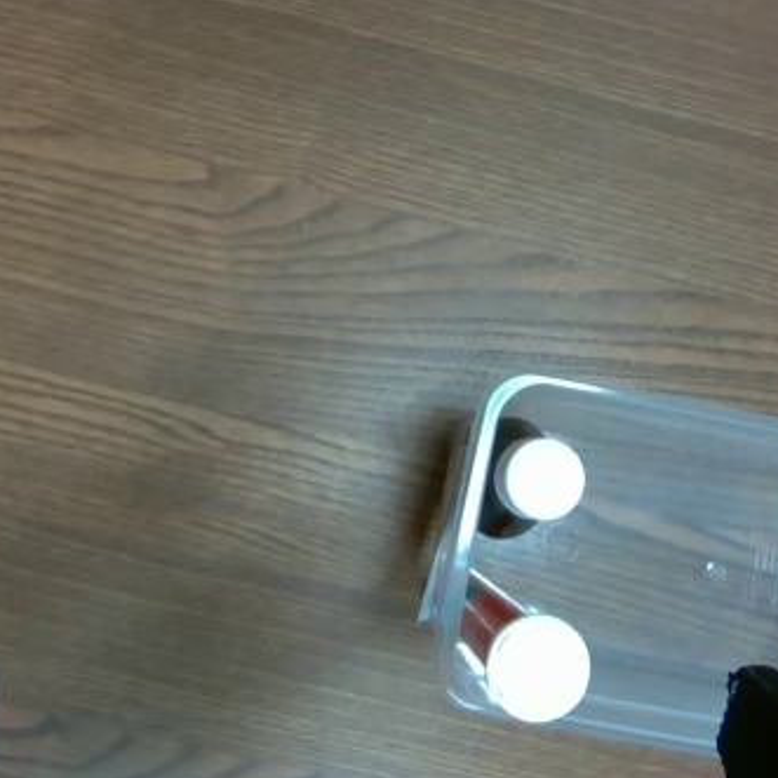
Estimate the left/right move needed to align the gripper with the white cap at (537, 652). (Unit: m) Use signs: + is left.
-0.059
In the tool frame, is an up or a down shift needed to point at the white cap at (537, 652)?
down
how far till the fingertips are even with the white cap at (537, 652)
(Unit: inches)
4.6
